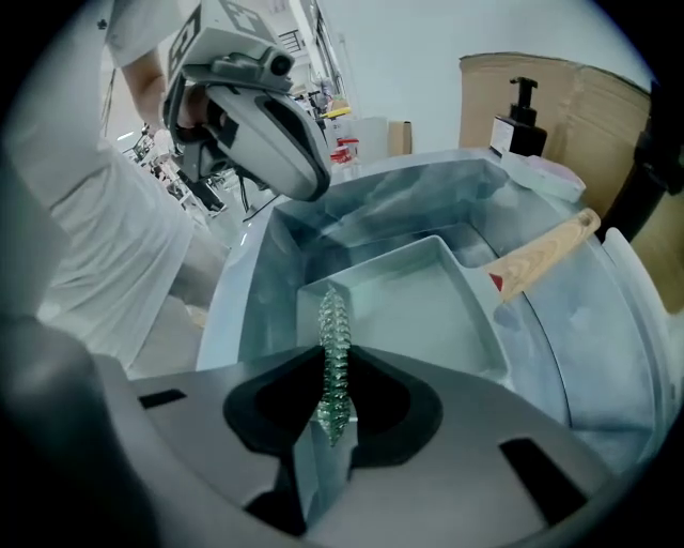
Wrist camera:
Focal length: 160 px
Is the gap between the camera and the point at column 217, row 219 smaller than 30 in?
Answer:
no
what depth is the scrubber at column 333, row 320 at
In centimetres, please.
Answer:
around 11.1 cm
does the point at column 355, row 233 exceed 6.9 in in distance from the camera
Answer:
yes
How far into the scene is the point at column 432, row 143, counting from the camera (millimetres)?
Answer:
around 484 mm
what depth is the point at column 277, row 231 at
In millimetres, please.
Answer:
around 213 mm
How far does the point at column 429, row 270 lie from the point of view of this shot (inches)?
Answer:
around 7.4 in
